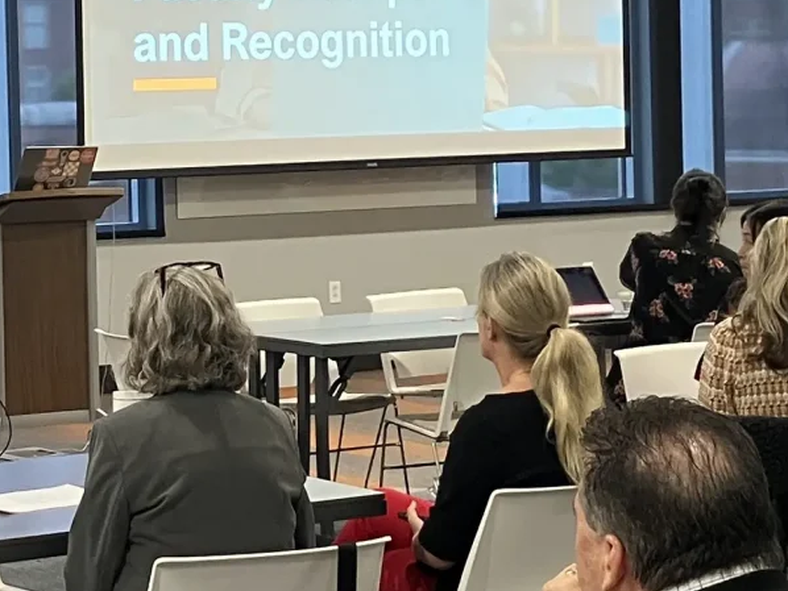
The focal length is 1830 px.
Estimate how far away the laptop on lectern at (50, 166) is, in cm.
811.7
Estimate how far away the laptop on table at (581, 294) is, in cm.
750.4
